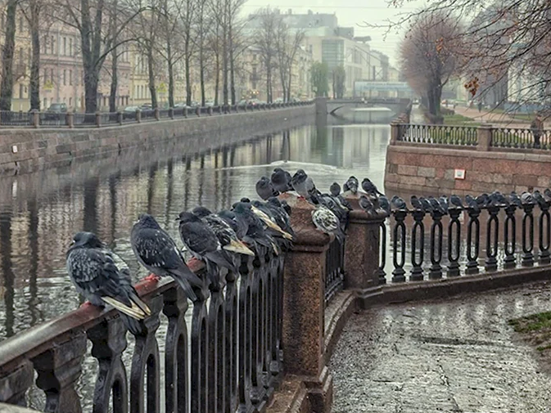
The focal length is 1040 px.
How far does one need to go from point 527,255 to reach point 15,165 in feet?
88.7

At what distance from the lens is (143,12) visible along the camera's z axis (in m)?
55.6

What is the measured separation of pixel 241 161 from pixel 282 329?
1603 inches

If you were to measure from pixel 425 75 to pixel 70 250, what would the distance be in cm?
6406

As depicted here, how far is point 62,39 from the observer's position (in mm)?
73288

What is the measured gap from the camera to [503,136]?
107 ft

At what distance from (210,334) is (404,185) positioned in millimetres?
31047

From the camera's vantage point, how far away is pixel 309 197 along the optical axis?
768cm

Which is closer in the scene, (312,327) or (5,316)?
(312,327)

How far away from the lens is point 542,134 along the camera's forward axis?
31235mm

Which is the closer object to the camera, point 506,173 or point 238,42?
point 506,173

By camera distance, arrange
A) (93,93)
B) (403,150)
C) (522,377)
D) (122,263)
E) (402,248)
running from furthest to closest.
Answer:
1. (93,93)
2. (403,150)
3. (402,248)
4. (522,377)
5. (122,263)

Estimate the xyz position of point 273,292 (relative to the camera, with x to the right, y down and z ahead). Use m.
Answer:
(-0.01, 0.44, 5.35)

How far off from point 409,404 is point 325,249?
1071 mm

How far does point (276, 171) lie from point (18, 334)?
5.03 metres

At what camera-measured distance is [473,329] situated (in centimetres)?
841

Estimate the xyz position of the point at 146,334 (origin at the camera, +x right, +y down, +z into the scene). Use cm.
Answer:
(-38, 37, 300)

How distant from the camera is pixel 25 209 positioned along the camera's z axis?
2563 centimetres

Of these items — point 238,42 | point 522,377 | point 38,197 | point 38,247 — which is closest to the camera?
point 522,377

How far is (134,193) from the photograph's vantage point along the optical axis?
99.3 feet

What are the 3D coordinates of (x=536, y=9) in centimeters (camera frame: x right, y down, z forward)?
(213, -161, 848)

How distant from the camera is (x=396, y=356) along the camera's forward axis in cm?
730

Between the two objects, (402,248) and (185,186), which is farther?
(185,186)
